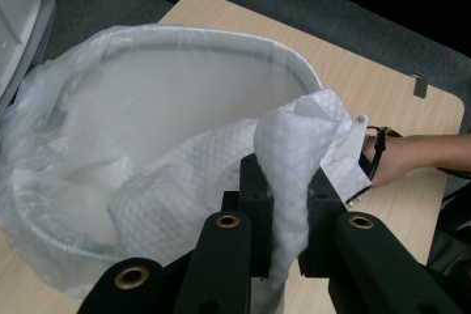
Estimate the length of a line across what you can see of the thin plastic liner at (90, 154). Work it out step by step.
Physical size ≈ 20.7 cm
Endpoints: (3, 231), (229, 32)
Size in the image = √((229 - 3)² + (231 - 32)²) = 301 px
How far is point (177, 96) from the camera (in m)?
0.277
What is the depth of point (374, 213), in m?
0.424
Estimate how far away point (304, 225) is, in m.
0.081
